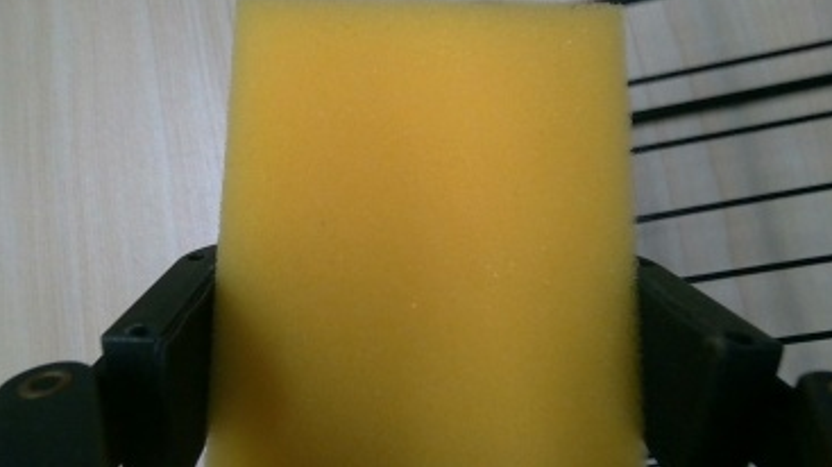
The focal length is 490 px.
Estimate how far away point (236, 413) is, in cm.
7.5
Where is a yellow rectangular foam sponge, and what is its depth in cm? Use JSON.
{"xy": [425, 368], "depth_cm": 7.4}
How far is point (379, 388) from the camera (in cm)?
7.3
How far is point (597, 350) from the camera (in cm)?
7.5
